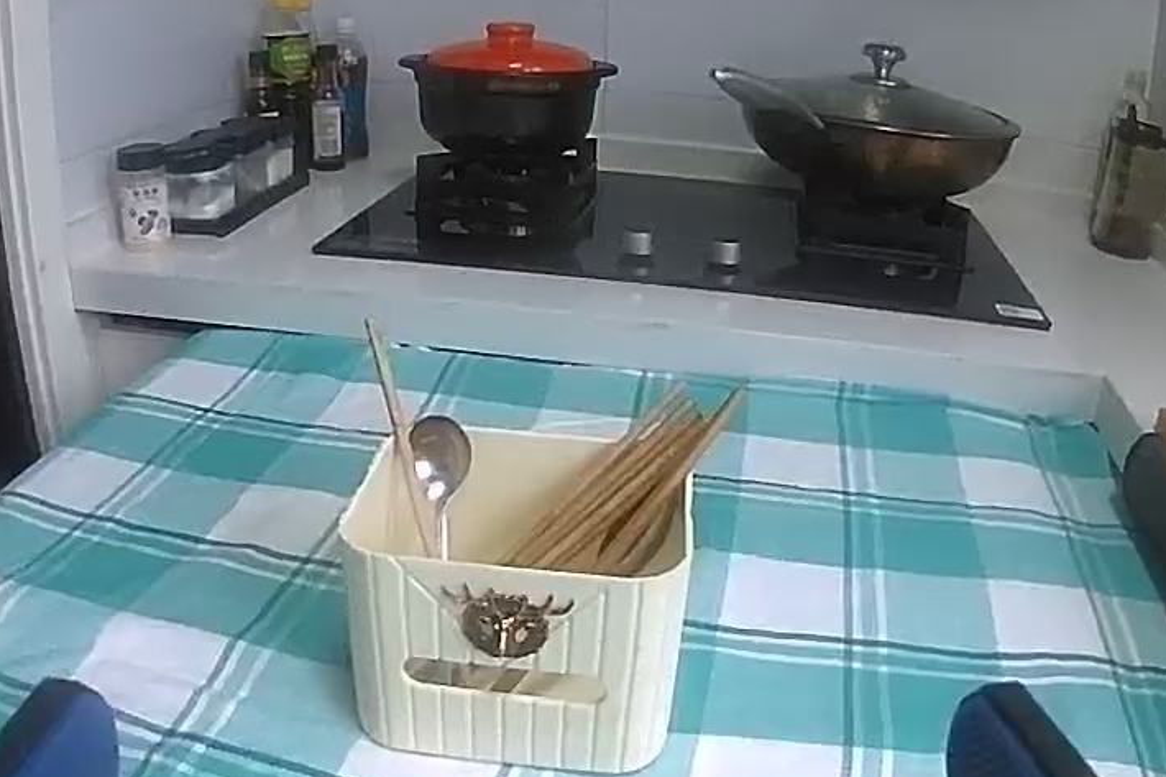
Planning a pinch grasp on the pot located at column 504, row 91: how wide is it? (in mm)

205 mm

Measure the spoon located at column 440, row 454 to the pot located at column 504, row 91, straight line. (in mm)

627 mm

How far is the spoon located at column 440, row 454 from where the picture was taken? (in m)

0.543 m

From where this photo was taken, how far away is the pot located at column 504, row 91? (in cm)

105.9 cm

